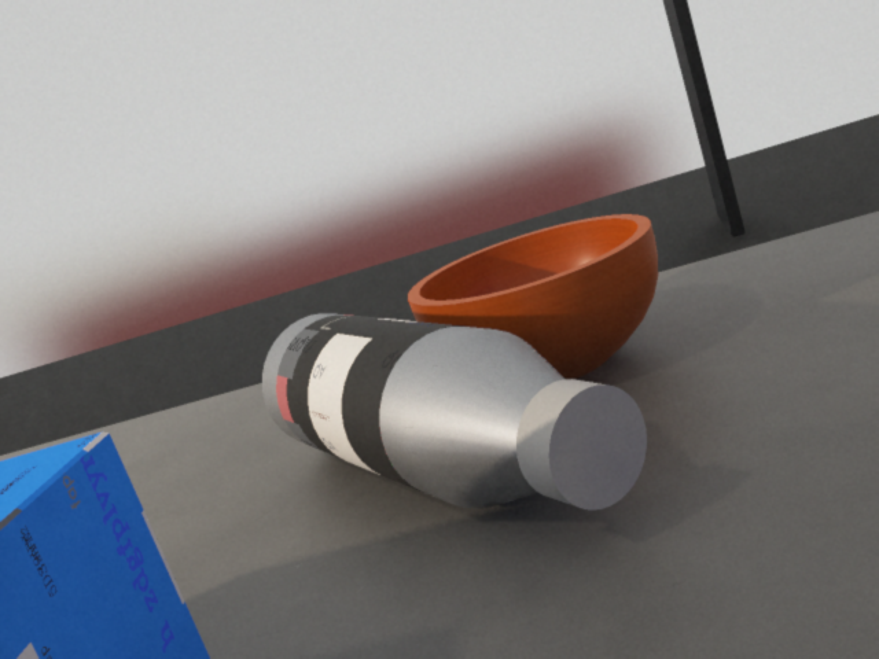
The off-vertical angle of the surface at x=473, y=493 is 34 deg.
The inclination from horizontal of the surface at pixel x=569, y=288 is 88 deg.
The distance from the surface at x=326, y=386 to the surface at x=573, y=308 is 8.6 centimetres.
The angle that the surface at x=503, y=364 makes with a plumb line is 69 deg.
